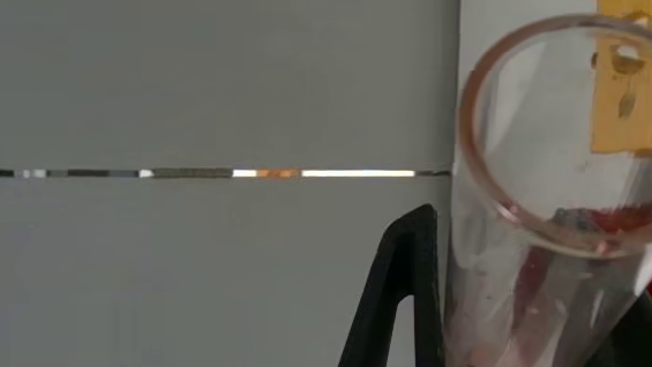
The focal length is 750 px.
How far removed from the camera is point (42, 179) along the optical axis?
38.0 cm

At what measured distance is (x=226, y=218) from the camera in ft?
1.400

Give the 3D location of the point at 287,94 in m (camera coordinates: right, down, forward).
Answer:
(-0.020, -0.050, 0.442)

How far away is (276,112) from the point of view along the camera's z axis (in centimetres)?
43.8

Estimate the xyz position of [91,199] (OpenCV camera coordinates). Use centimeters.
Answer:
(-11.4, 0.9, 39.1)

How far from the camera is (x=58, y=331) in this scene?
386 mm

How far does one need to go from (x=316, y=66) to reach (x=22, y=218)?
179 millimetres

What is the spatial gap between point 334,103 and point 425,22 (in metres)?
0.087

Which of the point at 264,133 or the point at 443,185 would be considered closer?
the point at 264,133

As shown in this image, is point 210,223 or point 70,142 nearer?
point 70,142

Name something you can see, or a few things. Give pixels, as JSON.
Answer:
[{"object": "red-streaked tube", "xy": [552, 231]}]

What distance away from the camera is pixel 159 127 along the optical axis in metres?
0.407

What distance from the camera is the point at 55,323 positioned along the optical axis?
38.6cm

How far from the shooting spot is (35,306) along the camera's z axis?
0.381 meters

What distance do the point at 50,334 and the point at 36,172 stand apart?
0.080 m

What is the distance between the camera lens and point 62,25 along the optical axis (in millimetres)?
382

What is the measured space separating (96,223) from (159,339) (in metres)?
0.071

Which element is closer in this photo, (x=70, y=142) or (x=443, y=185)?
(x=70, y=142)
